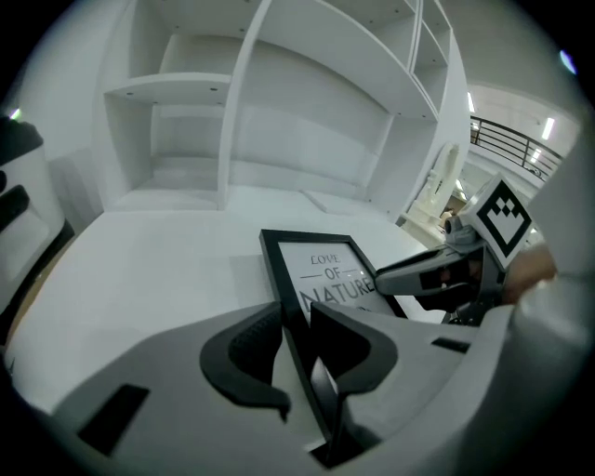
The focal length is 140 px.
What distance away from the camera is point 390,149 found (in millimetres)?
567

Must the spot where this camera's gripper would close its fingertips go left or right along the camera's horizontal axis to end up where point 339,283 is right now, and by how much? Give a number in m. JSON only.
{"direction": "right", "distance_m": 0.038}

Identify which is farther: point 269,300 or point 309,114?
point 309,114

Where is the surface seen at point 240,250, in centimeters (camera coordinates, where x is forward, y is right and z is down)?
(19.7, -8.4, 2.2)

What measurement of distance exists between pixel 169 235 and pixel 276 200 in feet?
0.970

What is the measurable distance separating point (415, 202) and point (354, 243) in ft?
4.061

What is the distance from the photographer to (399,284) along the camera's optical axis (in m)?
0.126

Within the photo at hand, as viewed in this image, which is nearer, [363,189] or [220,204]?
[220,204]

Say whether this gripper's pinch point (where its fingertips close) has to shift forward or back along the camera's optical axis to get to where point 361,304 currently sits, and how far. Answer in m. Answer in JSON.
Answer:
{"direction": "forward", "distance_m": 0.028}

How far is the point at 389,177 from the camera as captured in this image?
59.7cm

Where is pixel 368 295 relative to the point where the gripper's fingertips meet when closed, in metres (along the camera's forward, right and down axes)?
(0.034, 0.073, 0.015)

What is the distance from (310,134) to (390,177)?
1.430 ft

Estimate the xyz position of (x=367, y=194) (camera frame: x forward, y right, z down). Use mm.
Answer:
(724, 393, -231)

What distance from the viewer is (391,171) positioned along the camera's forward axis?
579 millimetres

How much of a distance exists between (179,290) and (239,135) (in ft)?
1.614

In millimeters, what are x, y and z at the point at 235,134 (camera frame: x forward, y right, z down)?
(389, -209, -343)

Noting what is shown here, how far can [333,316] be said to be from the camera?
8.5cm

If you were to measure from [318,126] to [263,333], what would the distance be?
2.078 feet

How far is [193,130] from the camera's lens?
32.8cm

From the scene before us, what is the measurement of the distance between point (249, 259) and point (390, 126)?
2.884ft

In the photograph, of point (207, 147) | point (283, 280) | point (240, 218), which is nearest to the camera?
point (283, 280)

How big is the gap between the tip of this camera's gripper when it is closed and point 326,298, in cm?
3.2

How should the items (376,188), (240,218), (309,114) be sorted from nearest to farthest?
(240,218), (309,114), (376,188)

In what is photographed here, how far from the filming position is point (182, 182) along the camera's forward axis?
0.323 m

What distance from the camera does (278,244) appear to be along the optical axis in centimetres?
14.5

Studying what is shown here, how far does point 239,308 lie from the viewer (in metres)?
0.127

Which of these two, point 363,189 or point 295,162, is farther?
point 363,189
